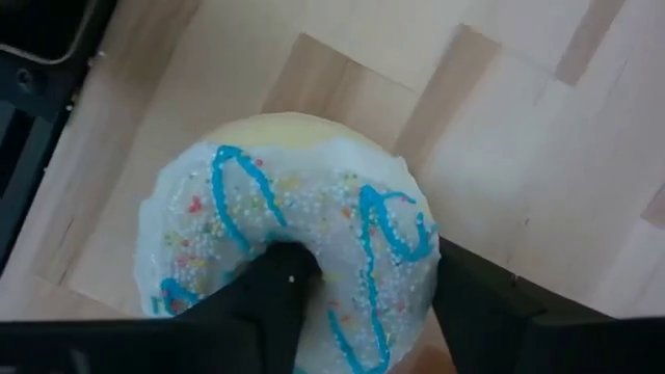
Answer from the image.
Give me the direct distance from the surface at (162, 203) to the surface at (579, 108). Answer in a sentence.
My estimate is 4.8 inches.
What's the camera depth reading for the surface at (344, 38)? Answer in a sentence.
Its depth is about 3.9 inches.
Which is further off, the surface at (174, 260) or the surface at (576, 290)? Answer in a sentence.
I'd go with the surface at (576, 290).
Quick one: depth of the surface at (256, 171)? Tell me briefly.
Looks like 3.0 inches.
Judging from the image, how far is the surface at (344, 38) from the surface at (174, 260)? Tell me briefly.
3.0 inches
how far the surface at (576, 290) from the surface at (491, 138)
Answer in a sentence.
I'd say 2.3 inches.
